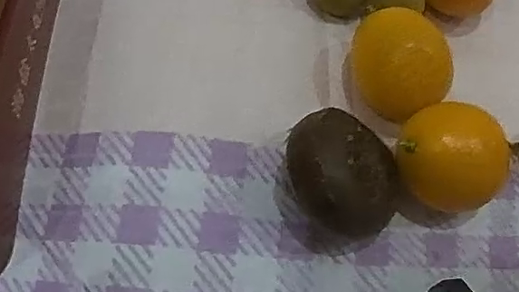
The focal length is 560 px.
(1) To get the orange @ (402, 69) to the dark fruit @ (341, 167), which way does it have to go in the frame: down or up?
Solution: down
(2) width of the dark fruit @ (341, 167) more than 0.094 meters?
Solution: no
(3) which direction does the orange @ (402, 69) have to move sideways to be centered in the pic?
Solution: left
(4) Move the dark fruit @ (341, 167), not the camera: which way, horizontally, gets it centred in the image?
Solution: left
